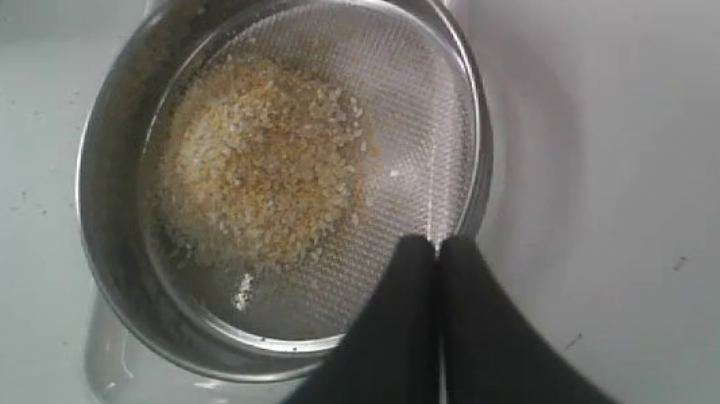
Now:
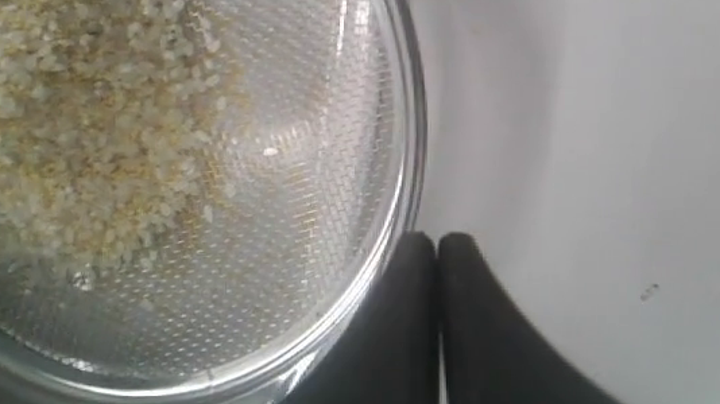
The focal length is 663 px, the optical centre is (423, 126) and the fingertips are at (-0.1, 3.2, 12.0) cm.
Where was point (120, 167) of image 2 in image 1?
[302, 188]
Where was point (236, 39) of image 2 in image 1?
[372, 115]
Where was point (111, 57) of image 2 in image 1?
[299, 120]
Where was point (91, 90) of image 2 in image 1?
[287, 138]
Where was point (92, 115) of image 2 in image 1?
[288, 152]
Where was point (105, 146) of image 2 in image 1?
[294, 173]
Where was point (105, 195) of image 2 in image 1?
[292, 208]
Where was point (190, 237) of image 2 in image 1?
[343, 237]
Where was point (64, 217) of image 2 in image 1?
[265, 224]
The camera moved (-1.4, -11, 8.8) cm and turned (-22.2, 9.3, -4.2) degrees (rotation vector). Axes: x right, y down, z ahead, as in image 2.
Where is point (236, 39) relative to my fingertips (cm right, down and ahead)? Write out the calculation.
In image 1: (372, 115)
Lens distortion: small
Corrected for the turn = (372, 115) rotated by (22.2, -9.3, 4.2) degrees = (262, -171)
Disparity in y = -171 - 39 = -210 px
Pixels from centre = -171 - 126 = -297 px
Depth = (focal length * move down - pixels from centre * move ahead) / disparity = (663 * (-11) - (-297) * 8.8) / (-210) = (-7293 - (-2613.6)) / (-210) = -4679.4 / (-210) = 22.3 cm
Right of the camera = (x - centre x) * depth / focal length = (236 - 423) * 22.3 / 663 = -6.3 cm
Down from the camera = (y - centre y) * depth / focal length = (39 - 126) * 22.3 / 663 = -2.9 cm
Offset = (right, down, depth) - fingertips = (-6.3, -2.9, 22.3) - (-0.1, 3.2, 12.0) = (-6.2, -6.1, 10.3) cm
Between the fingers? no
